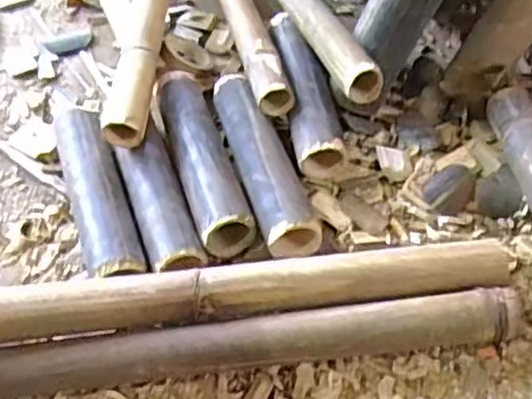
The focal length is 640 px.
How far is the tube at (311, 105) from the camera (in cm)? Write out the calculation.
Edge pixels: (285, 12), (317, 177)
Actual span ~ 21.6 cm
Span in the image = sqrt((317 - 285)**2 + (177 - 12)**2) = 168 px
Depth = focal length * actual span / span in the image = 640 * 21.6 / 168 = 82.3 cm
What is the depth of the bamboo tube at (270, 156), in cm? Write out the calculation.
Edge pixels: (232, 75), (301, 256)
Actual span ~ 22.3 cm
Span in the image = sqrt((301 - 232)**2 + (256 - 75)**2) = 194 px
Depth = focal length * actual span / span in the image = 640 * 22.3 / 194 = 73.6 cm
